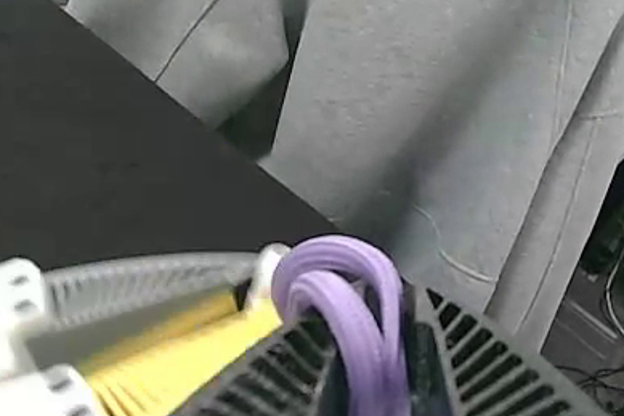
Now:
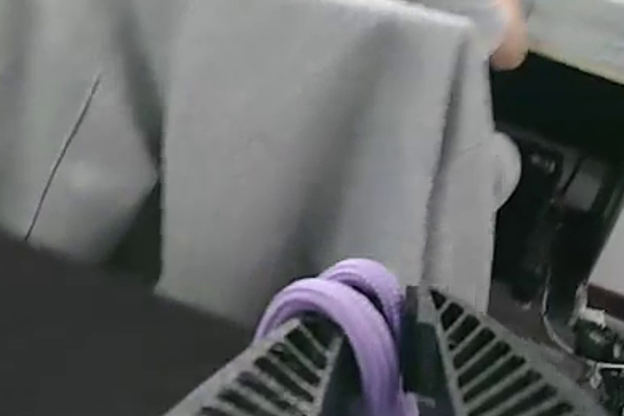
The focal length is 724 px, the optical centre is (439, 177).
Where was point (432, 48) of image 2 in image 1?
[594, 4]
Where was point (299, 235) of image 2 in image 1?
[405, 155]
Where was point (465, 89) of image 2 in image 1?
[618, 54]
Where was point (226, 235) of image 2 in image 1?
[337, 136]
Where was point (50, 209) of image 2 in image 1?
[180, 66]
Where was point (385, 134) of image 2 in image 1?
[520, 79]
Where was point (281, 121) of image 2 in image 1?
[420, 39]
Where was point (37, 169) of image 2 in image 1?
[177, 24]
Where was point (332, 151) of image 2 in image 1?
[461, 83]
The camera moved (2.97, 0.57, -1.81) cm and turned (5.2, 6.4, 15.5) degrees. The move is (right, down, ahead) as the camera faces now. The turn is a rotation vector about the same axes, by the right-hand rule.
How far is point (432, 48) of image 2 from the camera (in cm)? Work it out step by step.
Match in image 1: (594, 4)
Lens distortion: small
Corrected for the turn = (594, 4) rotated by (-5.2, -6.4, -15.5) degrees = (469, 50)
Parallax in x = 469 - 432 = 37 px
Pixels from centre = 469 - 439 = 30 px
Depth = (focal length · move right - pixels from centre · move ahead) / parallax = (724 · 2.97 - 30 · (-1.81)) / 37 = (2150.28 - (-54.3)) / 37 = 2204.58 / 37 = 59.6 cm
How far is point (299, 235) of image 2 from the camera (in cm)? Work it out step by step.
Match in image 1: (405, 155)
Lens distortion: small
Corrected for the turn = (405, 155) rotated by (-5.2, -6.4, -15.5) degrees = (328, 241)
Parallax in x = 328 - 299 = 29 px
Pixels from centre = 328 - 439 = -111 px
Depth = (focal length · move right - pixels from centre · move ahead) / parallax = (724 · 2.97 - (-111) · (-1.81)) / 29 = (2150.28 - 200.91) / 29 = 1949.37 / 29 = 67.2 cm
